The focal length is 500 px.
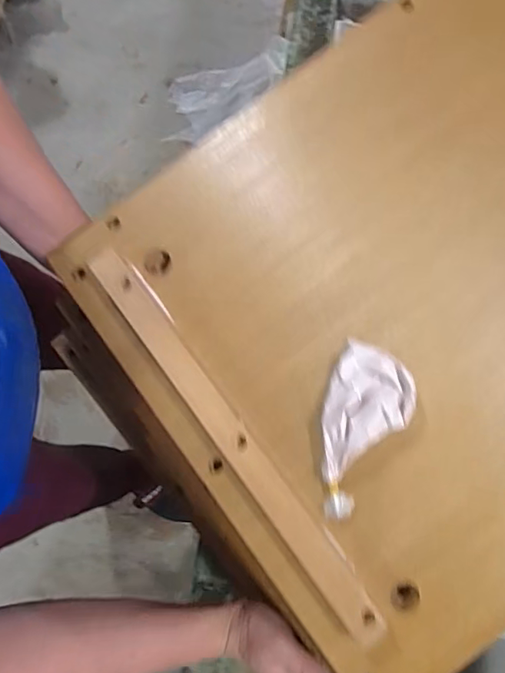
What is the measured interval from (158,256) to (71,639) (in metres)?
0.294

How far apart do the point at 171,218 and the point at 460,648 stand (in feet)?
1.171

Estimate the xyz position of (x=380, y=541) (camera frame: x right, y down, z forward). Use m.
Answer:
(0.091, 0.141, 0.315)

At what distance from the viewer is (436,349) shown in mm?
330

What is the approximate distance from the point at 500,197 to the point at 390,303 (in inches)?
4.31

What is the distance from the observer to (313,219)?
0.369 metres

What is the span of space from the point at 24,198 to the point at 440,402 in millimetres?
352

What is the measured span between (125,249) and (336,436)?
207 millimetres

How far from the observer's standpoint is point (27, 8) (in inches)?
64.15

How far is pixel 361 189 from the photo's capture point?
0.368 meters

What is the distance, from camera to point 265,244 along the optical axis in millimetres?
373

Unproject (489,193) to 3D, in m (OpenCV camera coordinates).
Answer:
(0.175, -0.098, 0.347)

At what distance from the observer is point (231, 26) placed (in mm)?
1567

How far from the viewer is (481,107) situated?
0.356 m

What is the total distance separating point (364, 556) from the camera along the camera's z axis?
12.39 inches

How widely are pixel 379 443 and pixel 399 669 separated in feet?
0.477

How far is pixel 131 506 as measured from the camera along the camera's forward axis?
1.266m

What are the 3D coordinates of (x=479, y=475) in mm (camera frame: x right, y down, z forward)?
(157, 97, 310)
